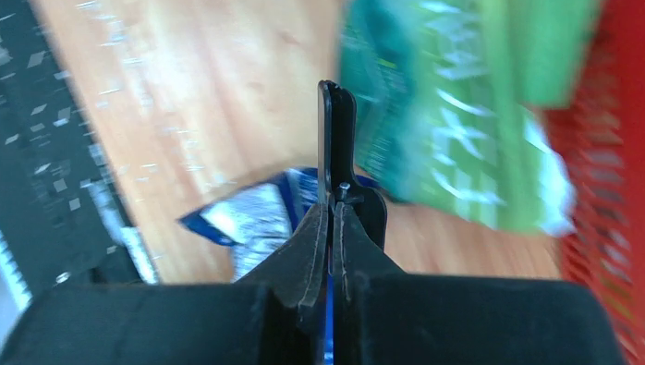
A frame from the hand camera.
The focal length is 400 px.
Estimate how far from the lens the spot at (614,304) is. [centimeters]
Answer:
Approx. 31.6 cm
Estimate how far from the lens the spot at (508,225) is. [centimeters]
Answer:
Approx. 20.9 cm
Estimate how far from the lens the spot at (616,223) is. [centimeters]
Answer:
Approx. 29.8 cm
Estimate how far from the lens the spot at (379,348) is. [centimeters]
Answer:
Approx. 3.2 cm
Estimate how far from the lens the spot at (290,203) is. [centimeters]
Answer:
Approx. 32.1 cm
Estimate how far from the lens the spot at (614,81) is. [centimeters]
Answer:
Approx. 27.4 cm
